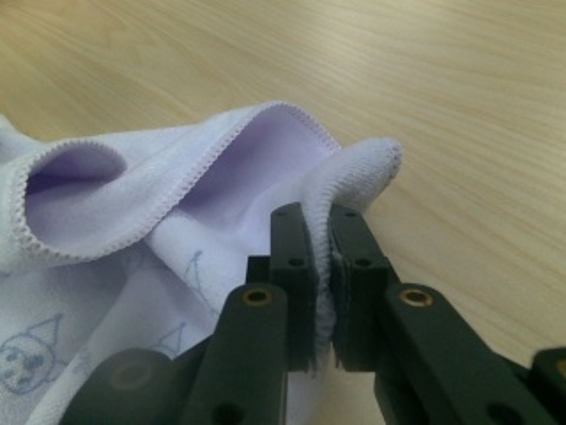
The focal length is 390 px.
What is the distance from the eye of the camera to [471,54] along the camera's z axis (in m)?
0.23

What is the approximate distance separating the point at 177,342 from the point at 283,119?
0.10m

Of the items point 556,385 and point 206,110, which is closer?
point 556,385

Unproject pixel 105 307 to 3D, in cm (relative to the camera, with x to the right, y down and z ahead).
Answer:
(-7.4, 4.0, 16.0)

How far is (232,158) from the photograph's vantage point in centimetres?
17.4

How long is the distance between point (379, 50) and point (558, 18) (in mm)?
114

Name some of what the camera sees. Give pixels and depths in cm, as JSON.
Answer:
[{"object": "pale fabric", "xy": [18, 353], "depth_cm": 13.9}]

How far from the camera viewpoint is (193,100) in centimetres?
23.9

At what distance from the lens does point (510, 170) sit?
0.604 ft

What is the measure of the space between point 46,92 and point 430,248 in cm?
26.3

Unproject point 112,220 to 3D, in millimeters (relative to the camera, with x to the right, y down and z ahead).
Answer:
(-67, 3, 151)

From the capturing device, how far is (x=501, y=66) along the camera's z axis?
0.736 feet

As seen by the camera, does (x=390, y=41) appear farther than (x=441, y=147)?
Yes

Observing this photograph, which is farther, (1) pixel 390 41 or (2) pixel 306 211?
(1) pixel 390 41

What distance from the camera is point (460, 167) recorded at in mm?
189

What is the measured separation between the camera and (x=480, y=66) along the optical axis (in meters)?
0.23

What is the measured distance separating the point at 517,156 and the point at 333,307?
0.499ft

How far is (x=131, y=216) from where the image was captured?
149 mm
